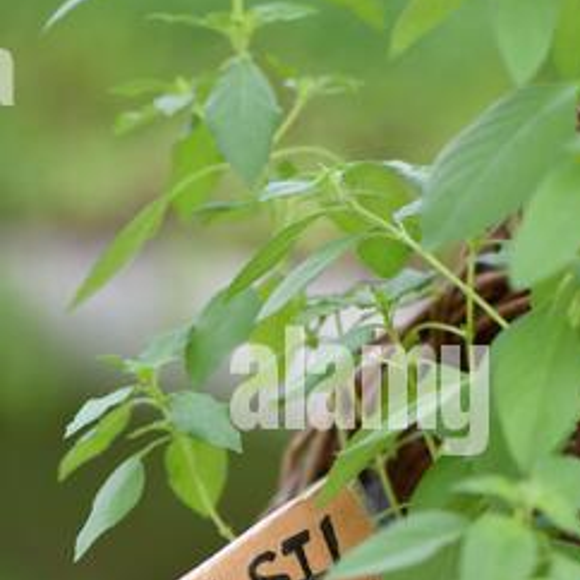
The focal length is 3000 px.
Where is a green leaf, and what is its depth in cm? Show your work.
Pixel: (540, 382)
Edges: (528, 466), (547, 307)
Size in pixels = sqrt((547 - 528)^2 + (466 - 307)^2) = 160 px
Real size: about 4.9 cm
Depth = focal length * real size / size in pixels = 3000 * 4.9 / 160 = 91.9 cm
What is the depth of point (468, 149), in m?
0.935
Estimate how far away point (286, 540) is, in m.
1.080
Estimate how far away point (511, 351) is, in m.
0.925
